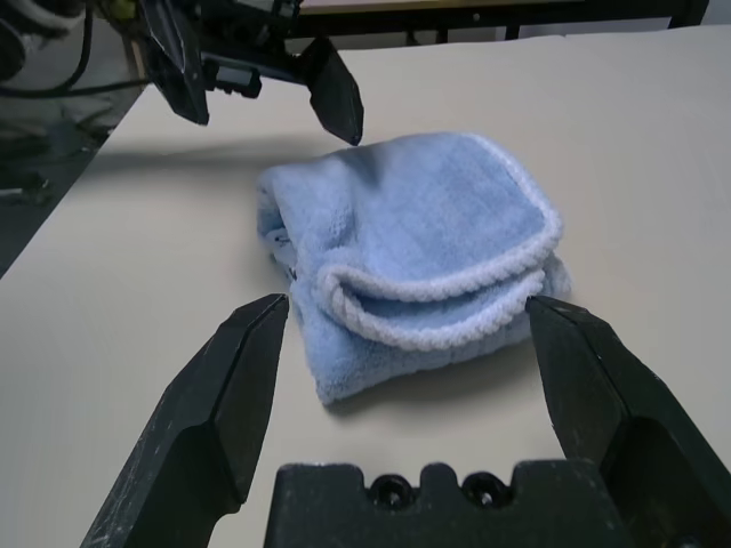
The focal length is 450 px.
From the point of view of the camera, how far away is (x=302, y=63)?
0.258m

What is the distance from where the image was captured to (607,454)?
8.0cm

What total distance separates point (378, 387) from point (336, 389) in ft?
0.071

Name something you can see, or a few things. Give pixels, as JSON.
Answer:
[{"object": "towel", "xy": [423, 218]}]

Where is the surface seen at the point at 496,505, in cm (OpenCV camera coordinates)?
(1.8, 3.1, 6.0)

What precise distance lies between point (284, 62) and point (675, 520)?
0.865ft

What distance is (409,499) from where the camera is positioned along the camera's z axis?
2.46 inches

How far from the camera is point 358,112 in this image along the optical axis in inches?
8.81

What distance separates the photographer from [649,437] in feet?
0.244

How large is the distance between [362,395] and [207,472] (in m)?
0.105

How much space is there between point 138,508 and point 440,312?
0.129 m

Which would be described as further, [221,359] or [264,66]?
[264,66]

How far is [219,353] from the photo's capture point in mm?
89

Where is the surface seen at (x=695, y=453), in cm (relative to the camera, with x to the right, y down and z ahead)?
(5.0, 2.7, 6.7)

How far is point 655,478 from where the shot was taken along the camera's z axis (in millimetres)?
73

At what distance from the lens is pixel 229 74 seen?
245 millimetres

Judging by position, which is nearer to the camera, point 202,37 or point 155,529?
point 155,529
